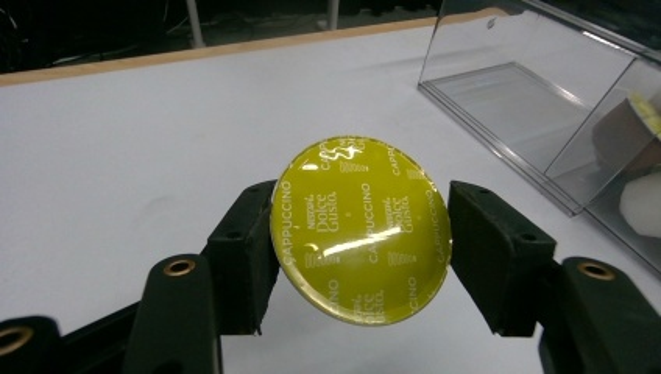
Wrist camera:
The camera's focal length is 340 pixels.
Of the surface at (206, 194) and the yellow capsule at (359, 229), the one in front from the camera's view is the yellow capsule at (359, 229).
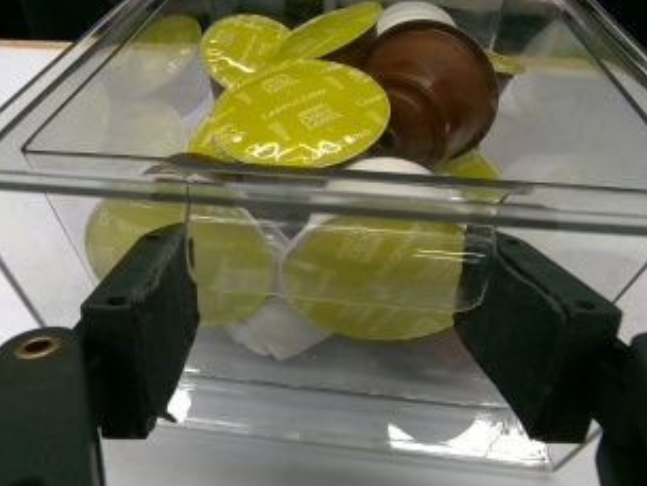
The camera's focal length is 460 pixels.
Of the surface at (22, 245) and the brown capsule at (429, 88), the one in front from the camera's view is the surface at (22, 245).
